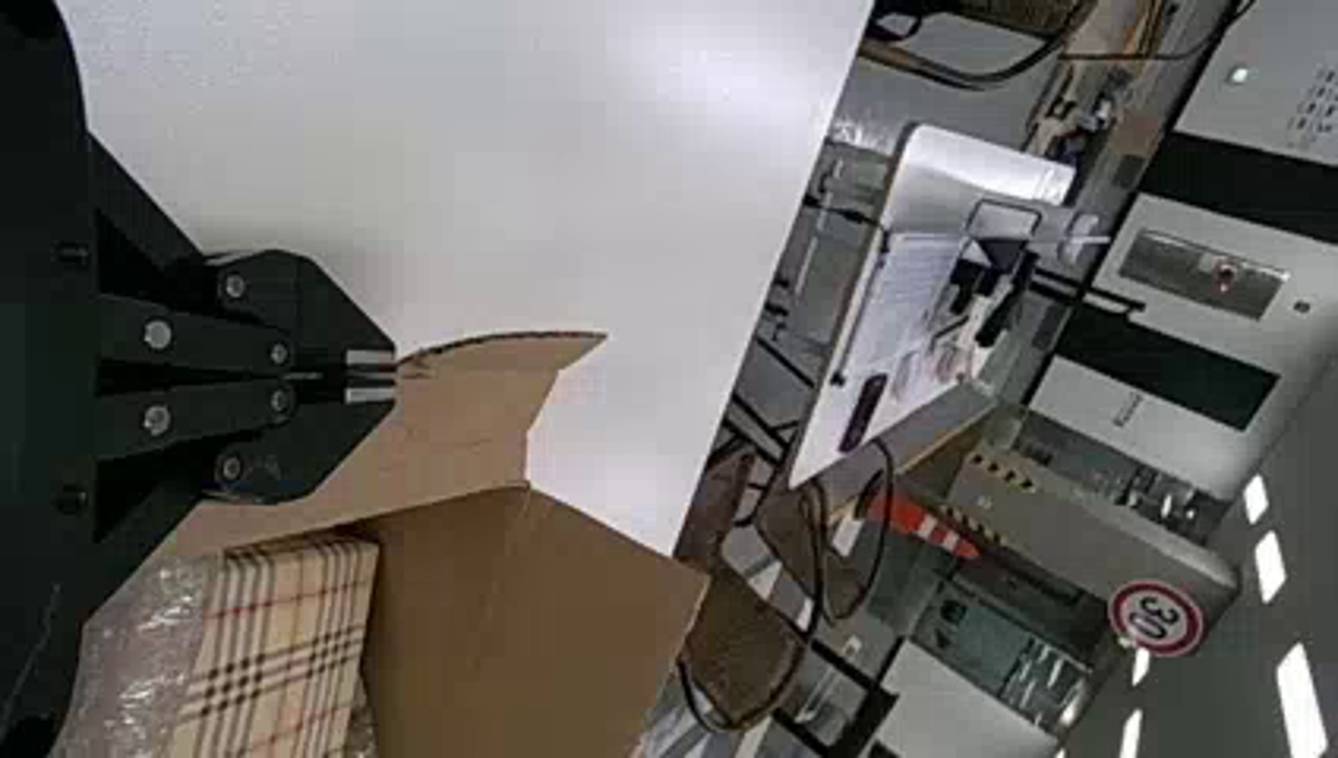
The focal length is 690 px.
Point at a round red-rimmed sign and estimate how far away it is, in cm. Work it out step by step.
Pixel: (1153, 611)
Endpoints: (1143, 645), (1171, 588)
Apparent size = sqrt((1171 - 1143)**2 + (645 - 588)**2) = 64 px
Physical size ~ 38.6 cm
Distance from the camera = focal length * physical size / apparent size = 690 * 38.6 / 64 = 416.2 cm
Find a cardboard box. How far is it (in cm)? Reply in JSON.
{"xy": [531, 611], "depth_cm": 25.5}
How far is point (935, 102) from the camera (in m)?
2.958
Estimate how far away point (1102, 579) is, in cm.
697.7
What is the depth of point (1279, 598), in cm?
517.3
